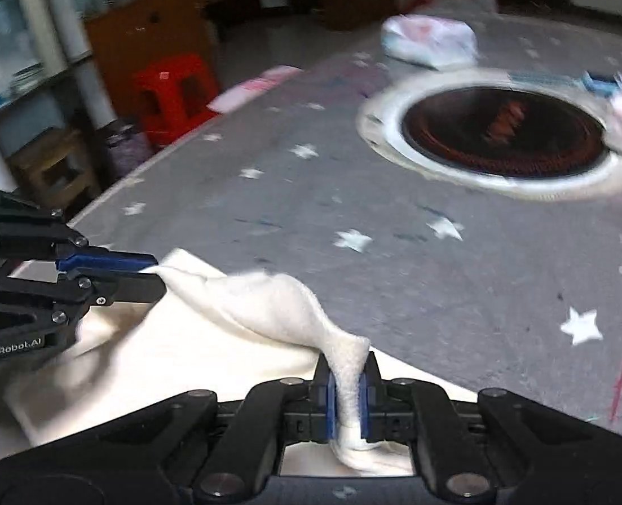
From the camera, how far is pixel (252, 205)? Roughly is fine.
36 centimeters.

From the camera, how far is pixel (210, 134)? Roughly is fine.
50 centimeters.

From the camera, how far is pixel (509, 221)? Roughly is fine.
29 centimeters.

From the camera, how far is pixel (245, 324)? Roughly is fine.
20 centimeters.

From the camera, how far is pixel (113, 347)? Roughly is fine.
22 centimeters.

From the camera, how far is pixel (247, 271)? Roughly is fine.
30 centimeters.

